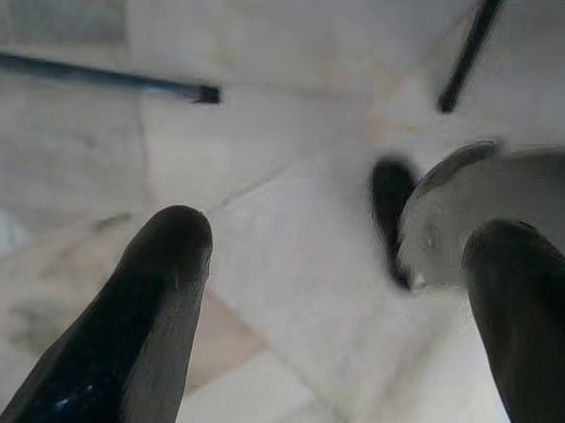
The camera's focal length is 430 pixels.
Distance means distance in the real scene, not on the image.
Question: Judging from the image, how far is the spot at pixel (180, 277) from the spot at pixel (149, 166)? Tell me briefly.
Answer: Approximately 52.1 centimetres.

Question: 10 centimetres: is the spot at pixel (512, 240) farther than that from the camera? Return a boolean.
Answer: false

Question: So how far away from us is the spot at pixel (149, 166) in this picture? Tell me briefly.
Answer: Maybe 57.1 centimetres.

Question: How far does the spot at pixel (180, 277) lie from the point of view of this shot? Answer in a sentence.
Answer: It's about 7.8 centimetres away.

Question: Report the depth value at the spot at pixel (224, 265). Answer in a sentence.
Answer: I'd estimate 57.6 centimetres.

